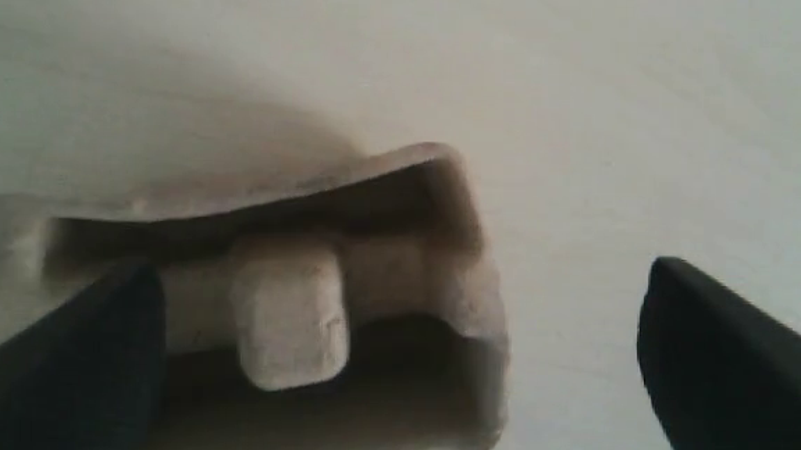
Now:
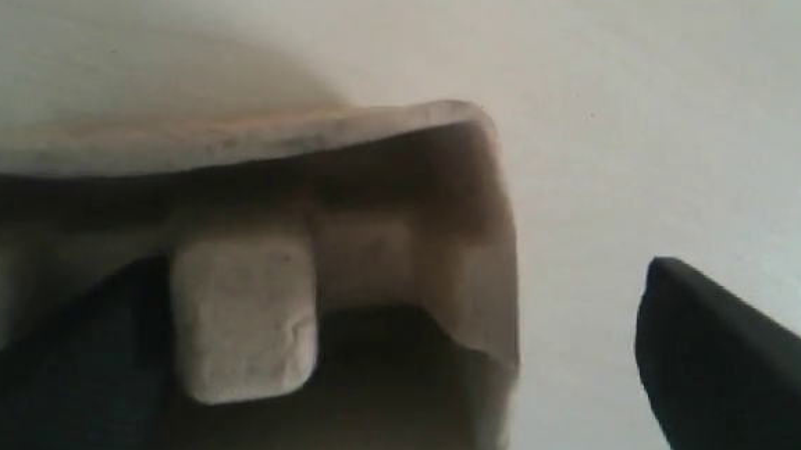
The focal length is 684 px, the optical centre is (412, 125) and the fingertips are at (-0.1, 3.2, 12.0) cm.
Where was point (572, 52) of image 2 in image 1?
[578, 108]
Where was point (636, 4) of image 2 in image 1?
[634, 68]
